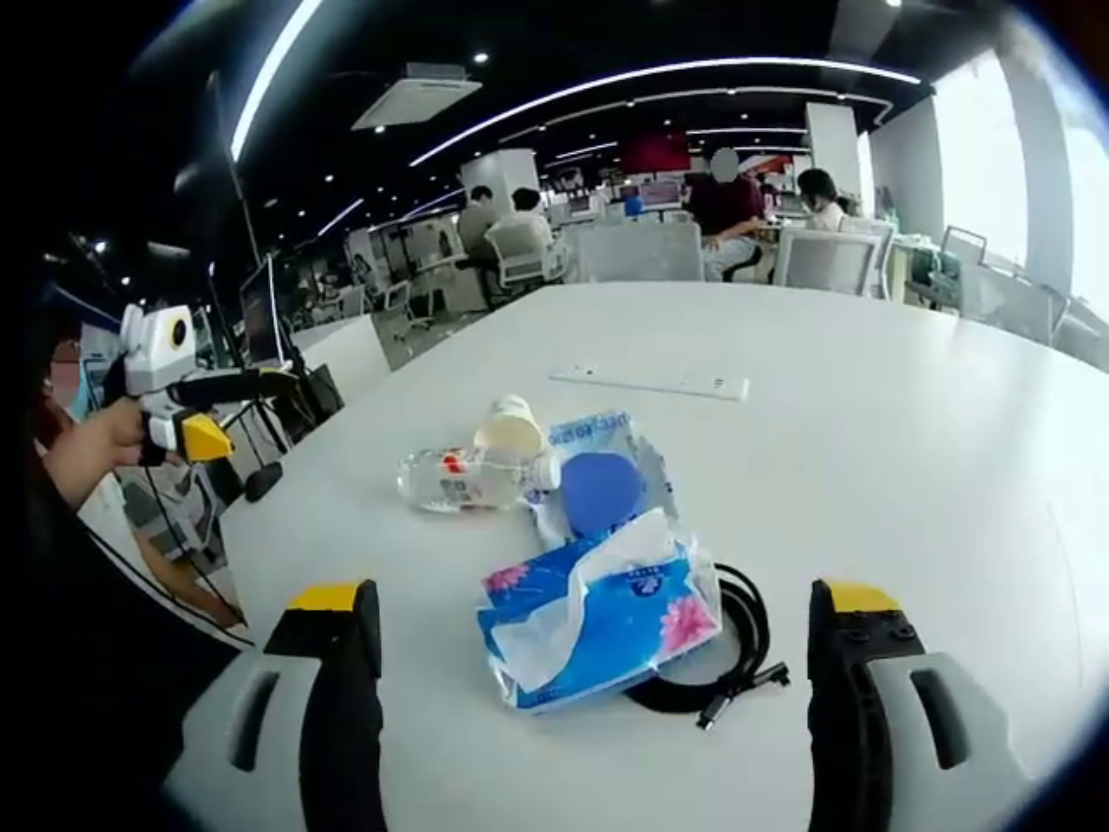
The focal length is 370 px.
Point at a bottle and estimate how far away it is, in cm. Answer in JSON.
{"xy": [447, 477], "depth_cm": 36.3}
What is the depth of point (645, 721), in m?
0.172
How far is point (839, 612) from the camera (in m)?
0.071
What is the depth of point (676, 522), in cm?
28.6
